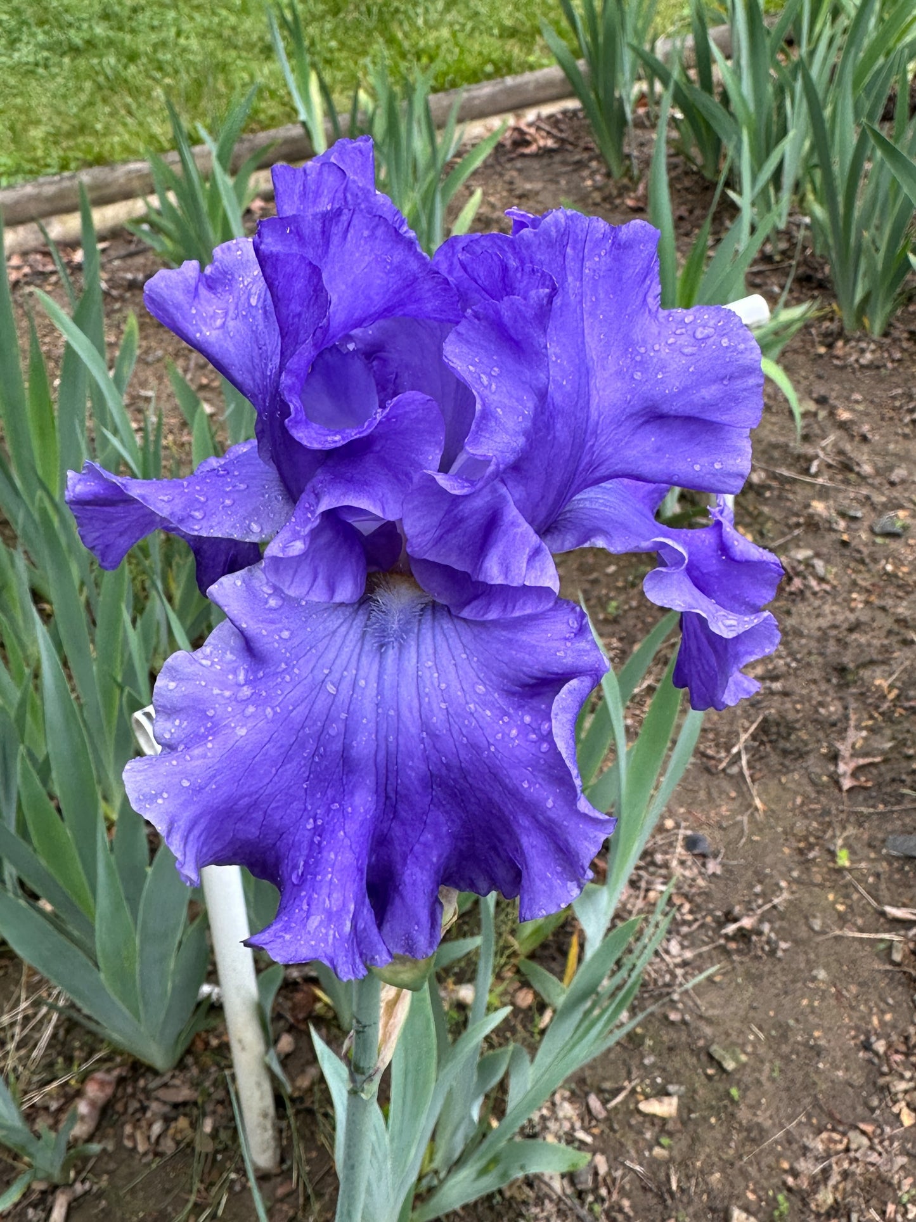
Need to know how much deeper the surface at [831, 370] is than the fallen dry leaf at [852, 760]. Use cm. 26.2
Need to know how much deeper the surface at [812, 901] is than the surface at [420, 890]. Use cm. 37.5
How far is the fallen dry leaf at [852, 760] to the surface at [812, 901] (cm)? 9.0
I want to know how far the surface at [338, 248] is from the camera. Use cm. 38.5
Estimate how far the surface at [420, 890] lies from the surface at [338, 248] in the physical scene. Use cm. 15.3
